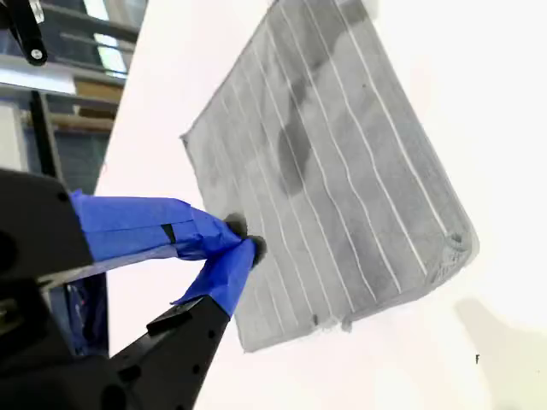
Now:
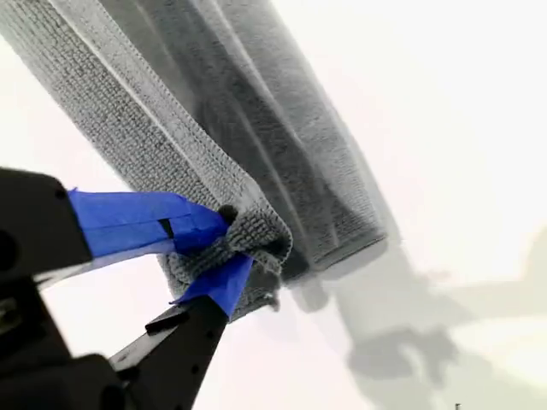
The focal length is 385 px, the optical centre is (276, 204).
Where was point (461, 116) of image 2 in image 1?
out of view
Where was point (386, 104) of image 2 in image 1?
[489, 147]
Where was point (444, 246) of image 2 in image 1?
[521, 272]
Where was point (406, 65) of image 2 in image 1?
[510, 118]
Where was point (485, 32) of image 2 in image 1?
out of view
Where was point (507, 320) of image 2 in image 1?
out of view
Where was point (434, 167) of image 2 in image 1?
[522, 203]
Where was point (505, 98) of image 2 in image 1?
out of view
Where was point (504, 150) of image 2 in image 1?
out of view
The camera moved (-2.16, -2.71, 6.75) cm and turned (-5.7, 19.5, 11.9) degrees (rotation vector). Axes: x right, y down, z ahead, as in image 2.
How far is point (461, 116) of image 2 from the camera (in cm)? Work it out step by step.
Same point in image 1: out of view, so can't triangulate
Estimated depth: about 17.5 cm
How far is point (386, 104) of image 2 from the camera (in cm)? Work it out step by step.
Same point in image 1: (489, 147)
Lens distortion: small
With the camera's turn undone = (489, 147) rotated by (5.7, -19.5, -11.9) degrees = (326, 89)
Parallax in x = 326 - 386 = -60 px
Pixels from centre = 326 - 276 = 50 px
Depth = (focal length * move right - pixels from centre * move ahead) / parallax = (385 * (-2.16) - 50 * 6.75) / (-60) = (-831.6 - 337.5) / (-60) = -1169.1 / (-60) = 19.5 cm
